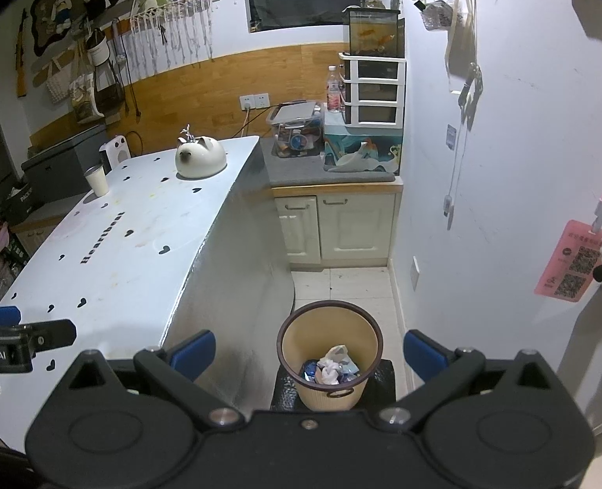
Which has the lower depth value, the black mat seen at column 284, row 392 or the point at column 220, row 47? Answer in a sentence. The black mat seen at column 284, row 392 is nearer the lens.
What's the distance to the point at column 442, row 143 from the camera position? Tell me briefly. Approximately 67.7 cm.
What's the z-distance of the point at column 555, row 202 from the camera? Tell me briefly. About 26.9 cm.
